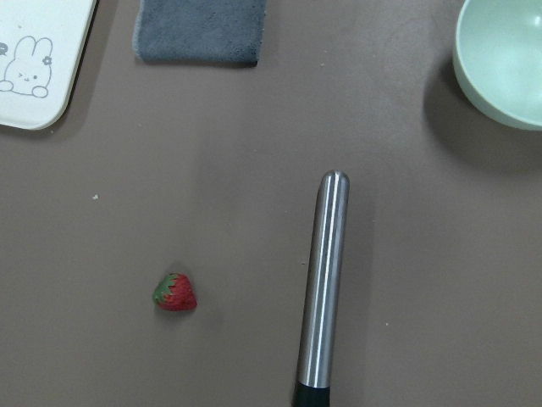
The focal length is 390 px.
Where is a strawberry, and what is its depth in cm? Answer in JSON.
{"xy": [174, 296], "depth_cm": 32.0}
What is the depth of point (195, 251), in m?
0.351
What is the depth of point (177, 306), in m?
0.323
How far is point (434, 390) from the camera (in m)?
0.311
